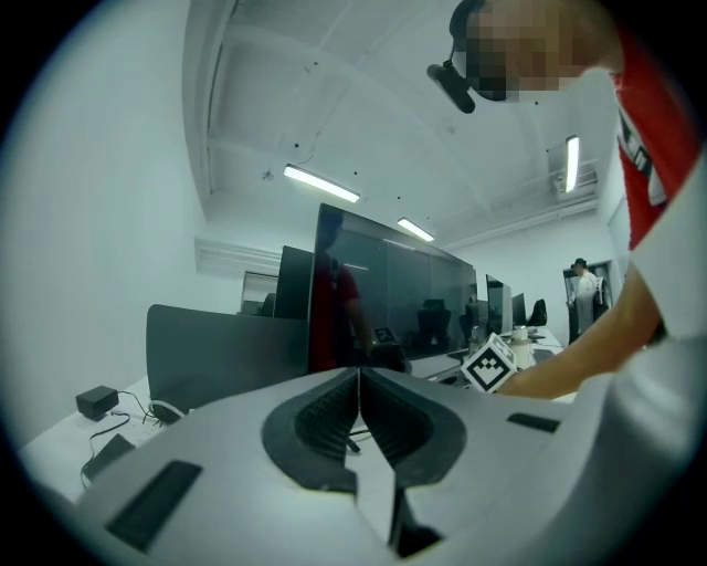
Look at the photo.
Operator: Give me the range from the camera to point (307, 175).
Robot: 2038mm
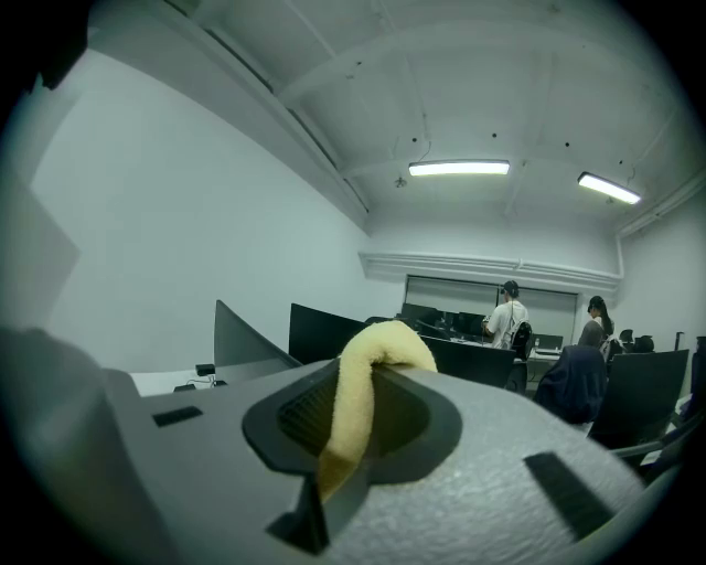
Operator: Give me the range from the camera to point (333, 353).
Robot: 440mm
